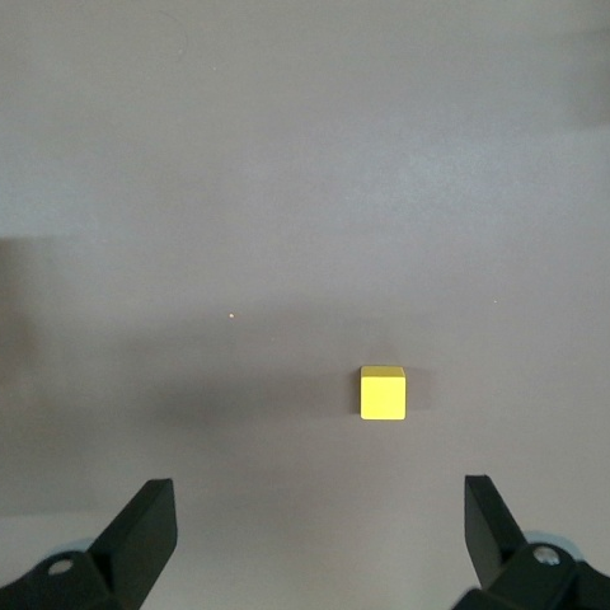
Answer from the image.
the yellow block located at (381, 381) along-axis offset from the fingertips (metres): 0.367
the yellow block located at (381, 381) offset from gripper (L/R) (metres; positive means right): +0.046
